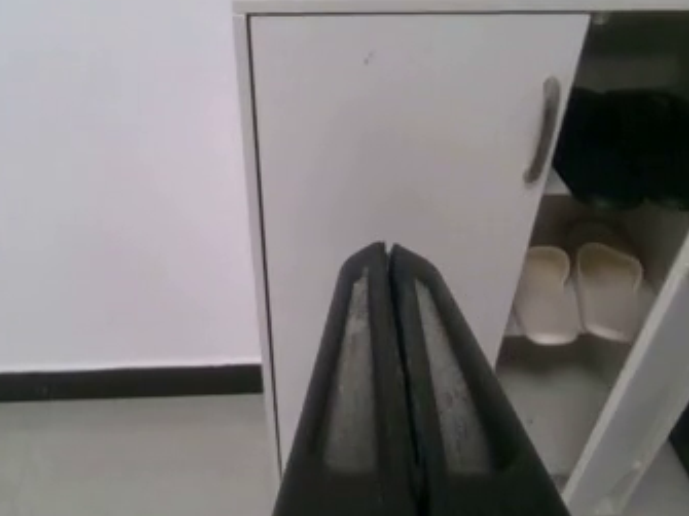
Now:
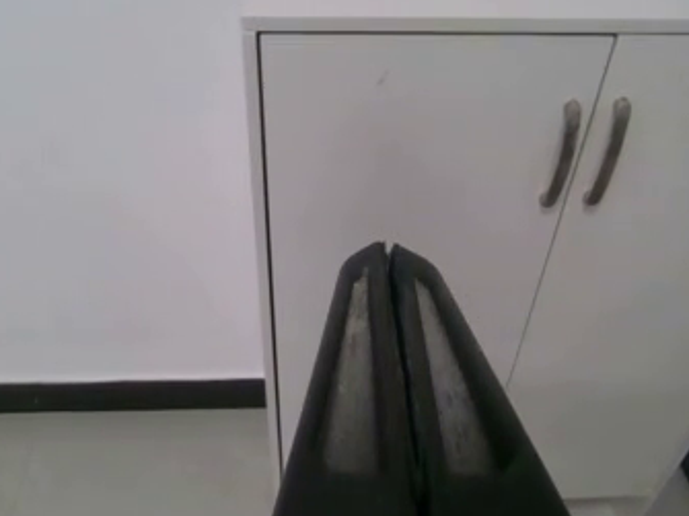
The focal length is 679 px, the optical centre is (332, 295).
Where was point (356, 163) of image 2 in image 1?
[345, 142]
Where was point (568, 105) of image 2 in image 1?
[547, 82]
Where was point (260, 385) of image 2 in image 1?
[256, 370]
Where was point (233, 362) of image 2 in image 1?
[230, 348]
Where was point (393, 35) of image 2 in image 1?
[378, 16]
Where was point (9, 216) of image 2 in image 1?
[7, 206]
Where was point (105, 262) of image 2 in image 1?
[103, 250]
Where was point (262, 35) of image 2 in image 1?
[252, 17]
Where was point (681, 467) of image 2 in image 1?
[669, 440]
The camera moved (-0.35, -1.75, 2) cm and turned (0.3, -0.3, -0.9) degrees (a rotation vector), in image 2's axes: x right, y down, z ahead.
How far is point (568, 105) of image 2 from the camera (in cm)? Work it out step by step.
Match in image 1: (547, 82)
Lens distortion: small
With the camera's turn undone = (547, 82) rotated by (-0.3, 0.3, 0.9) degrees = (554, 89)
Parallax in y = 89 - 105 = -16 px
Pixels from centre = 89 - 295 = -206 px
Depth = (focal length * move down - pixels from centre * move ahead) / parallax = (679 * (-1.75) - (-206) * 2) / (-16) = (-1188.25 - (-412)) / (-16) = -776.25 / (-16) = 48.5 cm
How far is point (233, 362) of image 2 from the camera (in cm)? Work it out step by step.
Match in image 1: (230, 348)
Lens distortion: small
With the camera's turn undone = (230, 348) rotated by (-0.3, 0.3, 0.9) degrees = (233, 350)
Parallax in y = 350 - 362 = -12 px
Pixels from centre = 350 - 295 = 55 px
Depth = (focal length * move down - pixels from centre * move ahead) / parallax = (679 * (-1.75) - 55 * 2) / (-12) = (-1188.25 - 110) / (-12) = -1298.25 / (-12) = 108.2 cm
